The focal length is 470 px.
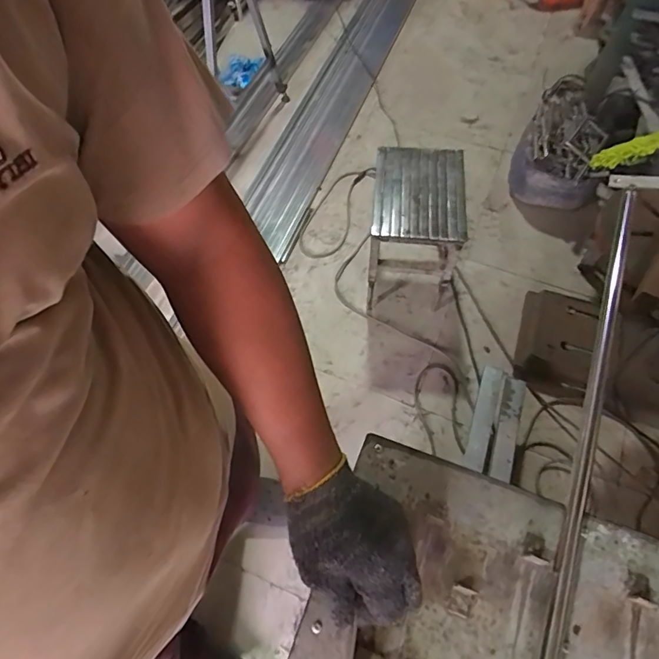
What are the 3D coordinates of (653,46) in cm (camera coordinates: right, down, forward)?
(91.2, -79.6, 131.8)

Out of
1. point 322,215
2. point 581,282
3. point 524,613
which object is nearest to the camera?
point 524,613

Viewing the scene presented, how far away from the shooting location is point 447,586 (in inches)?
17.56

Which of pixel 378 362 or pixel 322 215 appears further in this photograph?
pixel 322 215

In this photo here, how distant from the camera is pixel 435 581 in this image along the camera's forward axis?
1.472ft

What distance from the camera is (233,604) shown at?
1.209 m

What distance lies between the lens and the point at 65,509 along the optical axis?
0.771 feet

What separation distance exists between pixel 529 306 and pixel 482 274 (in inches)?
9.94

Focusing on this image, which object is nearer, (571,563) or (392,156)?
(571,563)

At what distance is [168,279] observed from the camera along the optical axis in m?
0.377

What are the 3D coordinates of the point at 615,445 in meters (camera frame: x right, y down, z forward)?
(0.783, 0.318, 1.285)

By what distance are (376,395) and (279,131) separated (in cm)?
130.5

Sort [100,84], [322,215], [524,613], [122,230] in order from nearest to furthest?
[100,84]
[122,230]
[524,613]
[322,215]

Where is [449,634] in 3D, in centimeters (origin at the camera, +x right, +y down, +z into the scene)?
(11.0, 28.0, 43.1)

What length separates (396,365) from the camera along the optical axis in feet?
4.886

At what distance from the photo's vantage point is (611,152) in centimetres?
116.8

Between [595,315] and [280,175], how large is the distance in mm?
1310

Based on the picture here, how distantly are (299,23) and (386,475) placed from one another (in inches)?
94.32

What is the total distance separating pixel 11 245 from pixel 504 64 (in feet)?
7.250

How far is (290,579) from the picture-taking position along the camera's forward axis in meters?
1.198

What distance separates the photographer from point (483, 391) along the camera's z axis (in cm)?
125.0

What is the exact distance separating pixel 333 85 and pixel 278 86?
0.273 m
